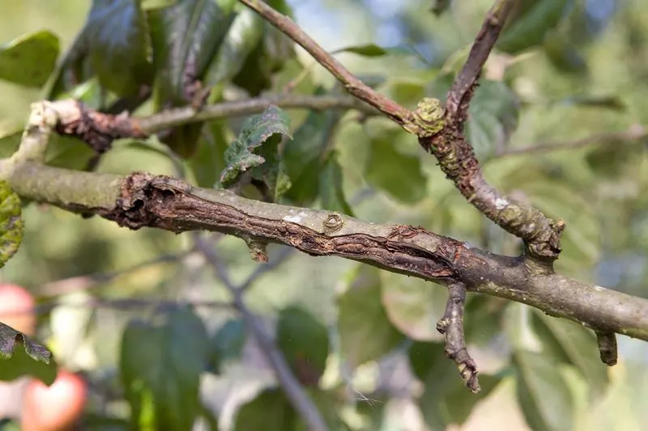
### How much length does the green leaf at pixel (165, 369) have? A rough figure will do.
8 cm

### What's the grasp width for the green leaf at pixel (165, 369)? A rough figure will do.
5 cm

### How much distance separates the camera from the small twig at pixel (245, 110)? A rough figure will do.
49 cm

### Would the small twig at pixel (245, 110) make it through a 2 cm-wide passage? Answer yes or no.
yes

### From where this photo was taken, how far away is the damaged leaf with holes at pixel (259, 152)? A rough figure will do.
42 cm

